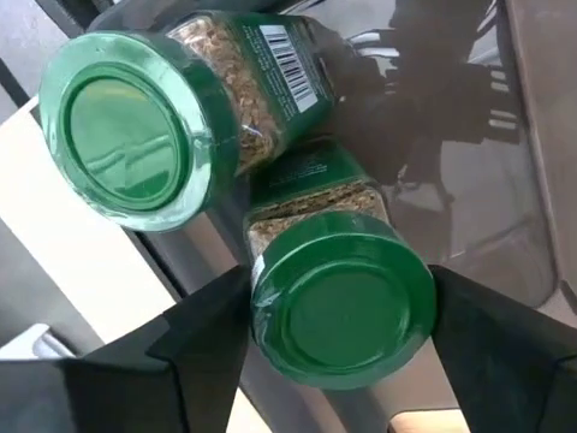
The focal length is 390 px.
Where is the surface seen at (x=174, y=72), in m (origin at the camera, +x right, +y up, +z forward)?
(-0.022, 0.027, 0.075)

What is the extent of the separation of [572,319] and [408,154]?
0.394 feet

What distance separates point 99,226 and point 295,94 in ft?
0.603

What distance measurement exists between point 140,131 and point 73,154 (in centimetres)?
1.8

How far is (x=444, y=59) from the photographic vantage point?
157 mm

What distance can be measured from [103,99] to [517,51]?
0.149 metres

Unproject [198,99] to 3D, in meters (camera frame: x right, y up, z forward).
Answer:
(-0.017, 0.023, 0.077)

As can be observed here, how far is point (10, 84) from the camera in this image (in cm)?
128.5

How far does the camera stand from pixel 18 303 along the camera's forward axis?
71.16 inches

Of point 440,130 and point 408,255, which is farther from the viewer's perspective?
point 440,130

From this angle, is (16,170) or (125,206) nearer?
(125,206)

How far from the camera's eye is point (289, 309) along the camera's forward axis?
8.5cm

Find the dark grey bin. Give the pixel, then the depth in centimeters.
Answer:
[491,181], 17.2 centimeters

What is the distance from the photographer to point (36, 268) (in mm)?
1660

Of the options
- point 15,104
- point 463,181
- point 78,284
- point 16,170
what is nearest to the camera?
point 463,181

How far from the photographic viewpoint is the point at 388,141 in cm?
17.8

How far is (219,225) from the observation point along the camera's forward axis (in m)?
0.214

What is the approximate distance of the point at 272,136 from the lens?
10.8 centimetres
